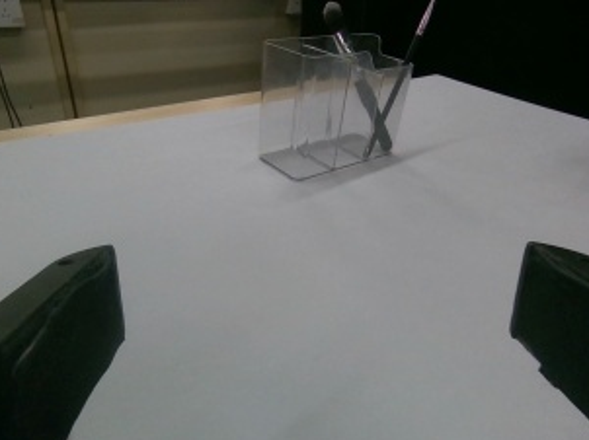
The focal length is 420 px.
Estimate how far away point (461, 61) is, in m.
1.08
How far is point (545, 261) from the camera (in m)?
0.08
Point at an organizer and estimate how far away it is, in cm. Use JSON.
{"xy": [332, 106], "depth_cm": 33.2}
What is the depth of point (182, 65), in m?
1.54
